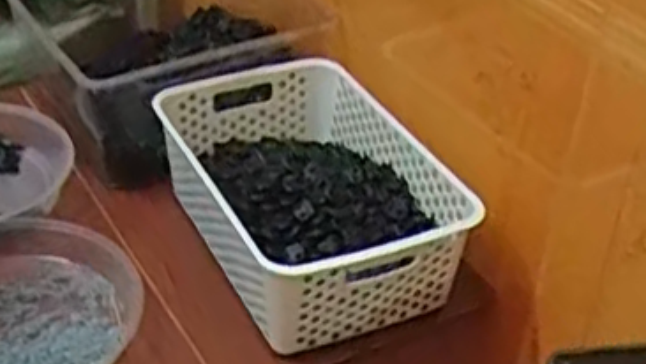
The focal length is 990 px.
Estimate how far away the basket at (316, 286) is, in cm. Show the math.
Edges: (247, 70), (405, 321)
Real size: about 28.3 cm
Size in pixels = sqrt((405 - 247)^2 + (321 - 70)^2) = 297 px
Distance = focal length * real size / size in pixels = 990 * 28.3 / 297 = 94.3 cm
